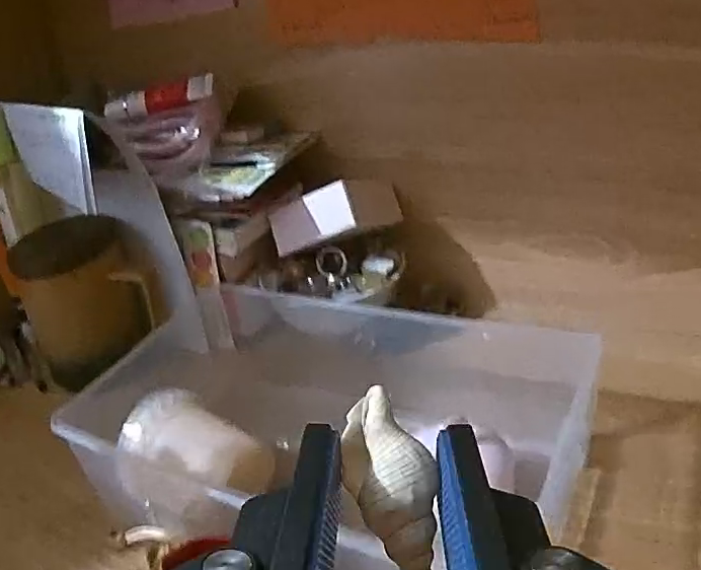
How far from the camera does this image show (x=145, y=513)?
0.310m

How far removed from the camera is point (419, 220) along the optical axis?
0.483m

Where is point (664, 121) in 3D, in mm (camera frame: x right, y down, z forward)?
(203, -108, 361)

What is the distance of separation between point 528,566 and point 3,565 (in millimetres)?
353

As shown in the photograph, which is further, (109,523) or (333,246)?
(333,246)

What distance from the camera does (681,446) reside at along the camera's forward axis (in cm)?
32.7

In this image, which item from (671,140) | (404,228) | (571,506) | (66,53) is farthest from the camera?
(66,53)

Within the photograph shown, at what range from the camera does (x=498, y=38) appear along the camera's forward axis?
0.388 m

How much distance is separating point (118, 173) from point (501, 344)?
287mm

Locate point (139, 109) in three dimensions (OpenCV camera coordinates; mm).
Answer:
(-166, -137, 457)

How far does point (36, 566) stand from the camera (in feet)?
1.000

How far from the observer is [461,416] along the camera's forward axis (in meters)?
0.374

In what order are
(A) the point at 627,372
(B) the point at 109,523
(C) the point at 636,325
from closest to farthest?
(B) the point at 109,523, (A) the point at 627,372, (C) the point at 636,325

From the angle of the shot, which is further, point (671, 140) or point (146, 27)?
point (146, 27)

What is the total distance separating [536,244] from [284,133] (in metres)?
0.218

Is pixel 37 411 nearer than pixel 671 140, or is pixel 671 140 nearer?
pixel 671 140

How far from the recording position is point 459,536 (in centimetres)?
8.5

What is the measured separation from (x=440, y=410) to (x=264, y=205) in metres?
0.194

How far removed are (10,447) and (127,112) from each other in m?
0.271

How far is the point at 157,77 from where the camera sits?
1.744ft

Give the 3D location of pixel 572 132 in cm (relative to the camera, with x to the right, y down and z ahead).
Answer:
(15.0, -10.4, 39.6)

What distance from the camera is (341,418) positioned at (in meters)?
0.395

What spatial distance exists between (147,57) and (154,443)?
1.227ft
